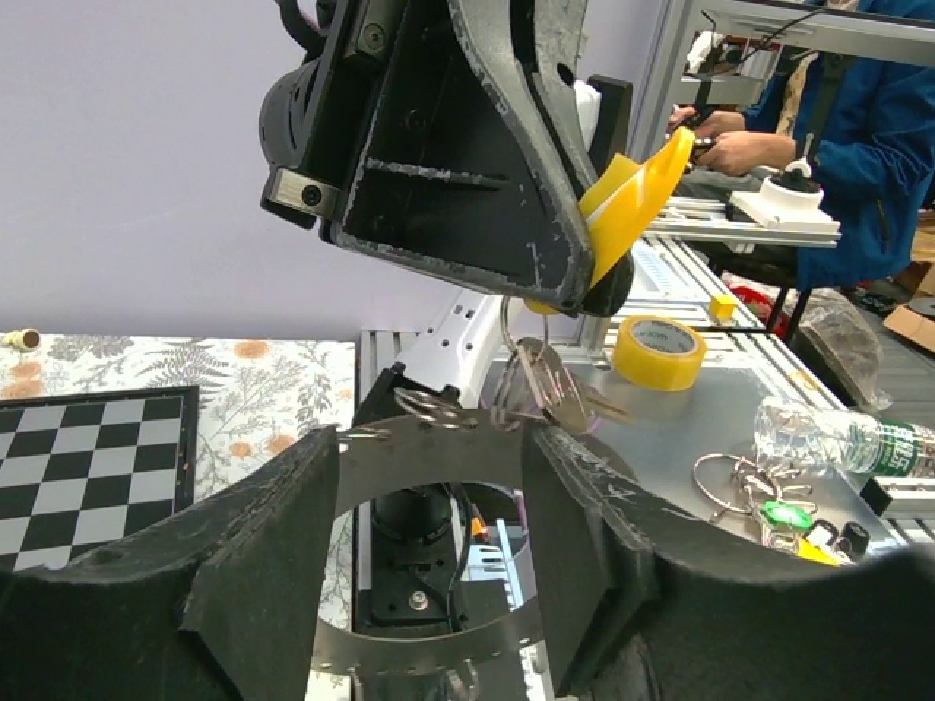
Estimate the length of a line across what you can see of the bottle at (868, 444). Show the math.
Physical size ~ 5.8 cm
Edge pixels: (864, 473), (873, 418)
Apparent size = sqrt((873 - 864)**2 + (473 - 418)**2) = 56 px
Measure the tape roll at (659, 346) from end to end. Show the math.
Physical size ~ 10.0 cm
Edge pixels: (617, 342), (700, 365)
Apparent size = sqrt((700 - 617)**2 + (365 - 342)**2) = 86 px
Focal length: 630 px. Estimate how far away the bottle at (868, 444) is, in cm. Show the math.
Depth = focal length * physical size / apparent size = 630 * 5.8 / 56 = 65.2 cm
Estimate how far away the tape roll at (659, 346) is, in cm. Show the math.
Depth = focal length * physical size / apparent size = 630 * 10.0 / 86 = 73.3 cm
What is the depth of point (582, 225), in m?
0.125
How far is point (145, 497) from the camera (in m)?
0.523
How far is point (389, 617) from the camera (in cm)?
46.2
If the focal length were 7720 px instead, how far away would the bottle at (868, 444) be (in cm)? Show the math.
Depth = focal length * physical size / apparent size = 7720 * 5.8 / 56 = 799.6 cm
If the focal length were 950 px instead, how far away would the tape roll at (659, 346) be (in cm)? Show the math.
Depth = focal length * physical size / apparent size = 950 * 10.0 / 86 = 110.5 cm
